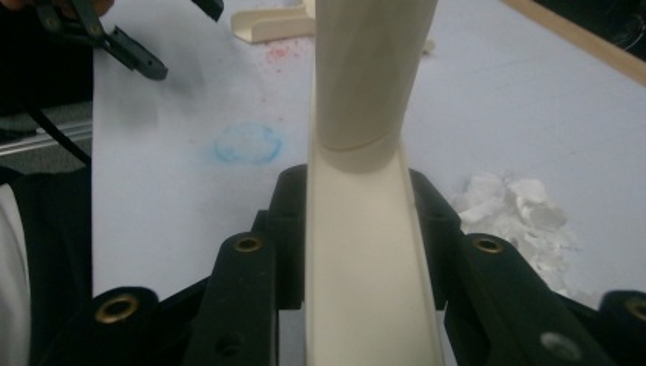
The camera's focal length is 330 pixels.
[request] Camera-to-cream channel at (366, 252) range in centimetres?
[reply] 7.7 cm
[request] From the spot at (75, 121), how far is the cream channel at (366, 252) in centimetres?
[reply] 142.6 cm
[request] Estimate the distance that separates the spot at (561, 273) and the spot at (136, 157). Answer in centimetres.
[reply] 28.3 cm
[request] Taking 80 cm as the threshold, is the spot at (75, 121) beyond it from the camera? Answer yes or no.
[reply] yes
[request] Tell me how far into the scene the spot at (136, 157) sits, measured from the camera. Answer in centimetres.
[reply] 23.1 cm
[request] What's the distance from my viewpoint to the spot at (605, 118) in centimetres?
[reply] 29.4 cm
